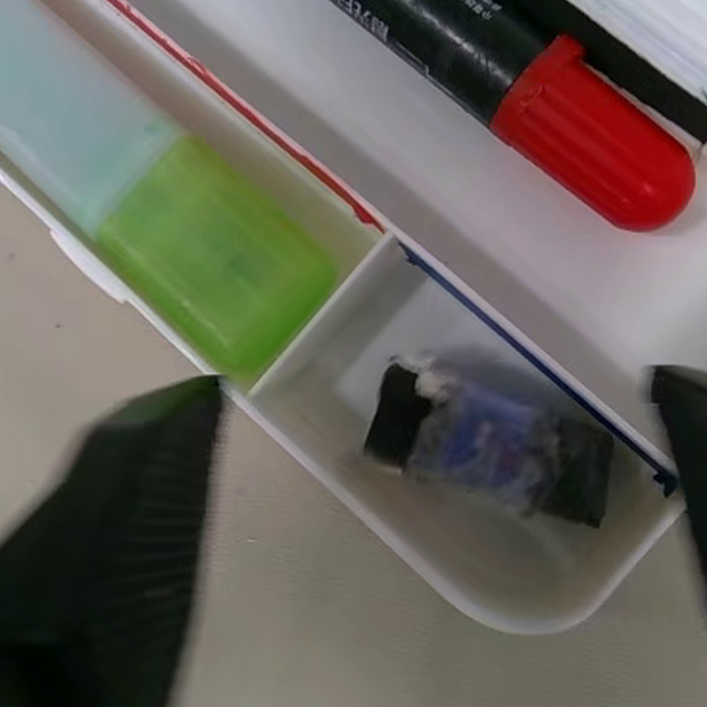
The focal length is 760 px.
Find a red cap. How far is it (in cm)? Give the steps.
Position in the image: (563, 116)
Endpoints: (523, 75), (671, 220)
Size in pixels = √((671 - 523)² + (220 - 75)²) = 207 px
Actual size ≈ 3.4 cm
Depth = focal length × actual size / size in pixels = 760 × 3.4 / 207 = 12.5 cm
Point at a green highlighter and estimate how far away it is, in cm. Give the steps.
Position in the image: (200, 243)
Endpoints: (36, 186), (130, 84)
Size in pixels = √((130 - 36)² + (186 - 84)²) = 139 px
Actual size ≈ 2.6 cm
Depth = focal length × actual size / size in pixels = 760 × 2.6 / 139 = 14.2 cm
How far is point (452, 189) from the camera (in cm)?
14.4
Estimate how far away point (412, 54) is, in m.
0.14
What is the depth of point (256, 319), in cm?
12.9
